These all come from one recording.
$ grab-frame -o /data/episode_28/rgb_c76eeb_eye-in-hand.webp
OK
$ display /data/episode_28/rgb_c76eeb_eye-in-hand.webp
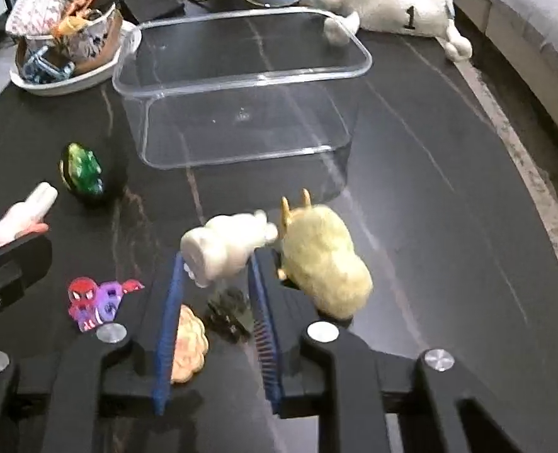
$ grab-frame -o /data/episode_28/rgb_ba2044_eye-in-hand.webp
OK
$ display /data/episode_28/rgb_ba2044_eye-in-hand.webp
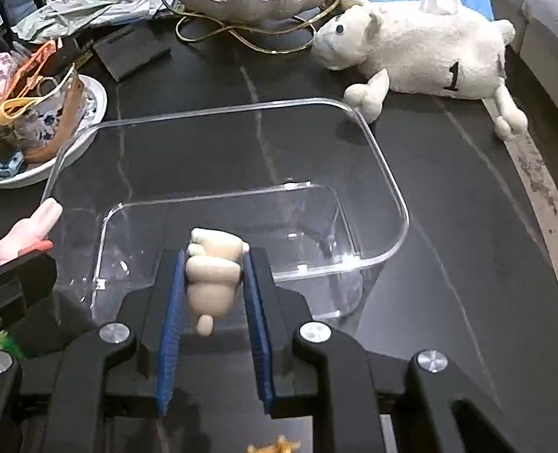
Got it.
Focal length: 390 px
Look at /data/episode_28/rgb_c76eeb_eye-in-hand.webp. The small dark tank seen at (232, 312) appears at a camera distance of 25.3 cm.
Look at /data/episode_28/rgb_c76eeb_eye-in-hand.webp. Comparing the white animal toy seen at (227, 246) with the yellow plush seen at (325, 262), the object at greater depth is the yellow plush.
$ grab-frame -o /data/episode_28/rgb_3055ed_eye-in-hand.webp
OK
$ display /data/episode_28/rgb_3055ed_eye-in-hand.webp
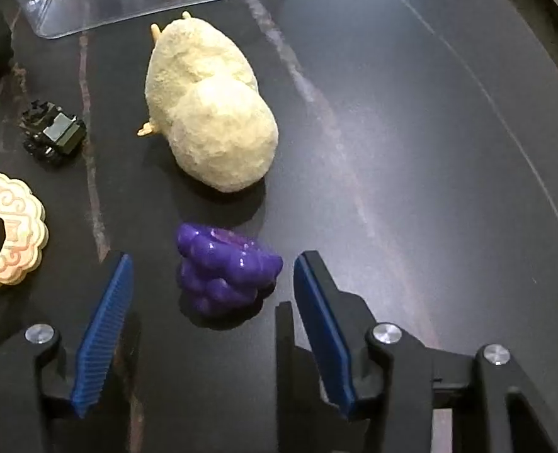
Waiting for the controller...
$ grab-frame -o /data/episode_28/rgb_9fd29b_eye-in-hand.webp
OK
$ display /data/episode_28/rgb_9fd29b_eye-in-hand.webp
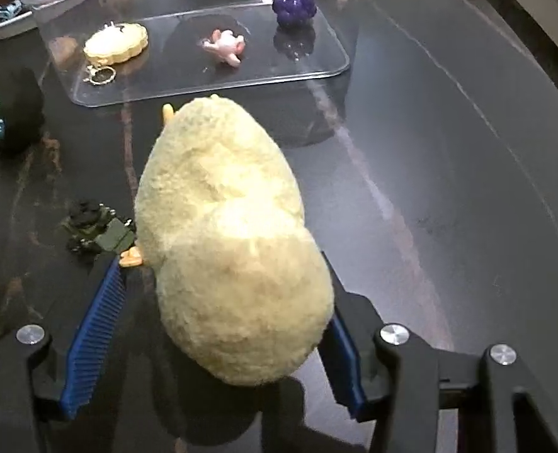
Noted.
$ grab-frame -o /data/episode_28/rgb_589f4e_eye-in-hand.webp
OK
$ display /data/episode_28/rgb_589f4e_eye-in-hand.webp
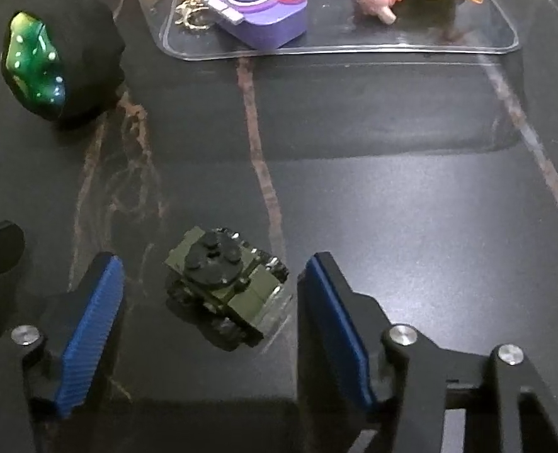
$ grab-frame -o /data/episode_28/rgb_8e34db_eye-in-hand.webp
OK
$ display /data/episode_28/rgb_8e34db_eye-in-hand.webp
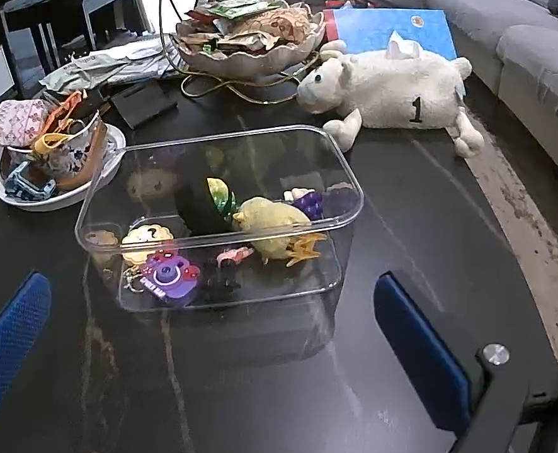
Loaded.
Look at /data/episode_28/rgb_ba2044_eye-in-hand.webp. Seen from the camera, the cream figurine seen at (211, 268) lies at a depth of 11.9 cm.
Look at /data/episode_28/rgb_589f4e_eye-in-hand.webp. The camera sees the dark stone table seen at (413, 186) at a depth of 14.8 cm.
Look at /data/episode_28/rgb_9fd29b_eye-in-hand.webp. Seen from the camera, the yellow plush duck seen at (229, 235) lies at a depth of 8.4 cm.
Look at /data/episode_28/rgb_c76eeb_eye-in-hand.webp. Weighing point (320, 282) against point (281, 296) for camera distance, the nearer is point (281, 296).
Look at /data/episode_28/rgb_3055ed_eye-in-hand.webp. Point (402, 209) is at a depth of 17.3 cm.
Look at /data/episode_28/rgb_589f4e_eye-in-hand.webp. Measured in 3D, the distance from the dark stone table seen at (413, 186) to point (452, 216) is 2.0 cm.
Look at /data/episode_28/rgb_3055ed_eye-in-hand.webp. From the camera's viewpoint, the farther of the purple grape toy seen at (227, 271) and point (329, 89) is point (329, 89).
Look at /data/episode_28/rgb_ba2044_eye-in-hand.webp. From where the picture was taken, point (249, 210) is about 35.0 cm away.
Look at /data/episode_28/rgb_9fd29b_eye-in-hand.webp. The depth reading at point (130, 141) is 22.8 cm.
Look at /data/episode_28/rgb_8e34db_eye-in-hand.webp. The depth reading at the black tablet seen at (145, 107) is 60.3 cm.
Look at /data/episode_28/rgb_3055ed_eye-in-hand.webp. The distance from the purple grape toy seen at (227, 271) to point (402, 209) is 8.9 cm.
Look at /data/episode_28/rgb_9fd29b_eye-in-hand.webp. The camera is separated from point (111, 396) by 14.7 cm.
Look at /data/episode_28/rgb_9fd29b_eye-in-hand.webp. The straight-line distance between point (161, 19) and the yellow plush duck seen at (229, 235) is 17.9 cm.
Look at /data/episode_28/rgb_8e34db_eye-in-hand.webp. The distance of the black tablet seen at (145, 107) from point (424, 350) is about 62.1 cm.
